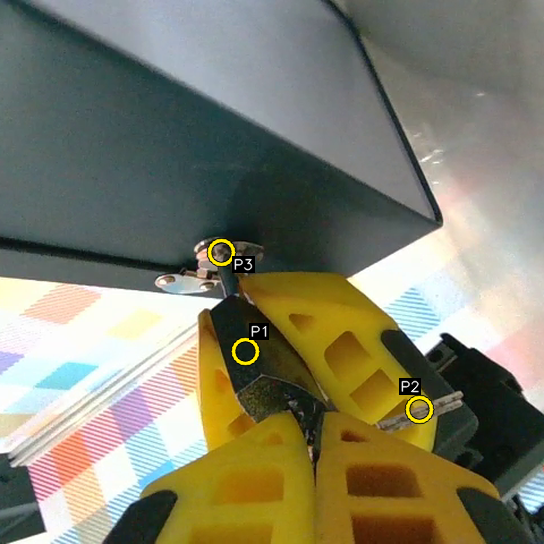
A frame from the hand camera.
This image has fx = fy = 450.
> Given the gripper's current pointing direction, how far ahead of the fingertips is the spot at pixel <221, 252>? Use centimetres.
5 cm
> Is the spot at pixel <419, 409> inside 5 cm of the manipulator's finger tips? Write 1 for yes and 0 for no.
1
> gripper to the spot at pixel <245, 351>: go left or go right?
Left
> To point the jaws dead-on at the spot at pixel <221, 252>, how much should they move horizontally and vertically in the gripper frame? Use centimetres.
3 cm to the left / 2 cm up
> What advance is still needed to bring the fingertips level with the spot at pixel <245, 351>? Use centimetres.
1 cm
